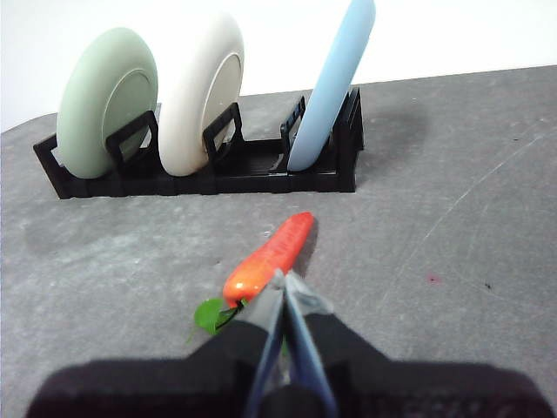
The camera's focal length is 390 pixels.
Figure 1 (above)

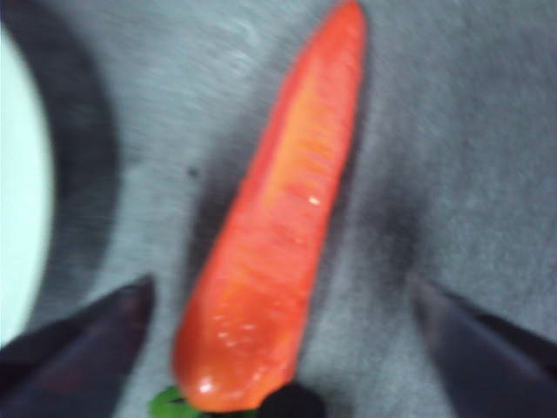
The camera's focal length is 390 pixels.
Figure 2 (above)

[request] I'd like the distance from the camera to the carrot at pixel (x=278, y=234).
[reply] 11.9 cm
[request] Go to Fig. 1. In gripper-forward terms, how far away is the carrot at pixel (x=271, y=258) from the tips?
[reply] 15.3 cm
